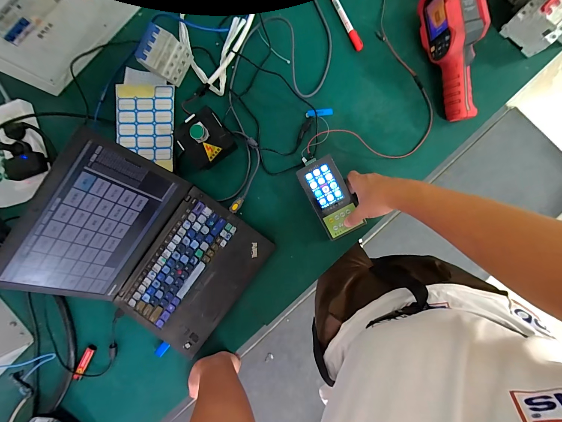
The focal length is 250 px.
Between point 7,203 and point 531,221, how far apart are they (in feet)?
3.041

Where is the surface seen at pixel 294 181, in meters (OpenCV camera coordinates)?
(0.028, -0.061, 0.523)

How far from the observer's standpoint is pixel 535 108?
123.2cm

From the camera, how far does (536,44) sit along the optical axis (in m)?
0.447

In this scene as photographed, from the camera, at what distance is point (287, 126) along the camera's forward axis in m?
0.520

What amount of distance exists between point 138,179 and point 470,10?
2.079 feet

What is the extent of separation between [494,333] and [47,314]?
83.3cm

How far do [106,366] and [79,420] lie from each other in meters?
0.129

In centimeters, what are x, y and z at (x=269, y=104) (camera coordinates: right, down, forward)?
(-2.4, -22.1, 52.4)

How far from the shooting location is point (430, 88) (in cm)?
48.7

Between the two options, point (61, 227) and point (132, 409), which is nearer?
point (61, 227)

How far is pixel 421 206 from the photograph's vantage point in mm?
337

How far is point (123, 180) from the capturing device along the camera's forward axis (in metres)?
0.443

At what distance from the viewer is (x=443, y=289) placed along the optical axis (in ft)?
1.397

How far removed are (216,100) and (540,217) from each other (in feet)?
1.736

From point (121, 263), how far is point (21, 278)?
0.145m

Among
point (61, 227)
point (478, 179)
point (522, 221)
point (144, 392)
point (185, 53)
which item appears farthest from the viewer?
point (478, 179)

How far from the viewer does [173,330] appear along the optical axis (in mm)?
532

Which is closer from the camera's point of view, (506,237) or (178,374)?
(506,237)

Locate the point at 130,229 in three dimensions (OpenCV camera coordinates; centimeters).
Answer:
(-29.0, 3.5, 48.8)

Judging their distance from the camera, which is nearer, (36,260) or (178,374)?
(36,260)

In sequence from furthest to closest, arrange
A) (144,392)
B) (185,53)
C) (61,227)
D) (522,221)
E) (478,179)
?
1. (478,179)
2. (144,392)
3. (185,53)
4. (61,227)
5. (522,221)

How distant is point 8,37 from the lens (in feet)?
1.424
